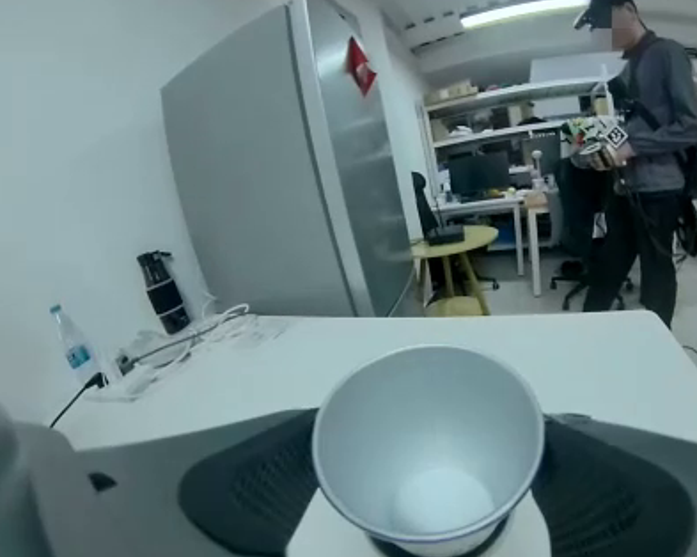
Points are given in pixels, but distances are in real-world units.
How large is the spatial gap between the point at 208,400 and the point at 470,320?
455mm

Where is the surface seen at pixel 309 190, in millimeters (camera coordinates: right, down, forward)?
(-93, -199, 613)

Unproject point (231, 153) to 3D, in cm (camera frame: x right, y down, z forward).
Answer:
(-31.4, -31.7, 66.9)

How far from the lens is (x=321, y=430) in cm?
8.4

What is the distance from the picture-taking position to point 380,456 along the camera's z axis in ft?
0.311

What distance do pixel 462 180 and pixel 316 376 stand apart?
108.22 inches

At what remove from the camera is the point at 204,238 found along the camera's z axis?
81.1 cm

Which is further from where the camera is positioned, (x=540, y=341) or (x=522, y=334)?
(x=522, y=334)

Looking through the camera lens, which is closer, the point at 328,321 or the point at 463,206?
the point at 328,321

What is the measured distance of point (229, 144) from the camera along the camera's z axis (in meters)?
0.662

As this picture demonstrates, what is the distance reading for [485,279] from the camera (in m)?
2.226

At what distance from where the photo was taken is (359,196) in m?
0.648

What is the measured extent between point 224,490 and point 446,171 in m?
3.207

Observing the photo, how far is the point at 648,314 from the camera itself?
235 mm

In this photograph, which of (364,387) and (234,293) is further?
(234,293)

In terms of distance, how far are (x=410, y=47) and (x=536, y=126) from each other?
1.825 meters

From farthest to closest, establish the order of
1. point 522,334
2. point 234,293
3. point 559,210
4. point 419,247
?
point 559,210, point 419,247, point 234,293, point 522,334

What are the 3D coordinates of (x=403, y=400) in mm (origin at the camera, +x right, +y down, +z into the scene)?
(20, 47, 97)

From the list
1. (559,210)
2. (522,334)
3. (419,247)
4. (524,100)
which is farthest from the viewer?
(524,100)

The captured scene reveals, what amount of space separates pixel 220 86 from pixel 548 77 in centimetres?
384.5

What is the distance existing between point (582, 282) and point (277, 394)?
214.2 centimetres

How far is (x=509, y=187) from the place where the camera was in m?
2.272

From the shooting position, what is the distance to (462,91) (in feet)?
7.654
